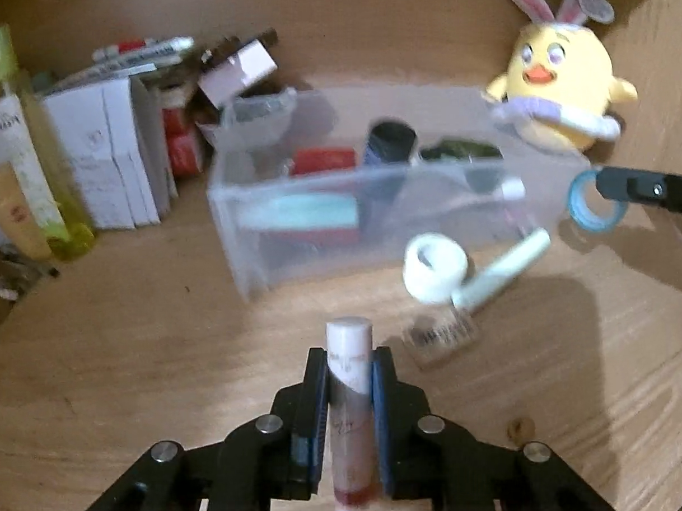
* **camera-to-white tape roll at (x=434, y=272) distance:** 19cm
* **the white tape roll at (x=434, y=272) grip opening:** 4cm
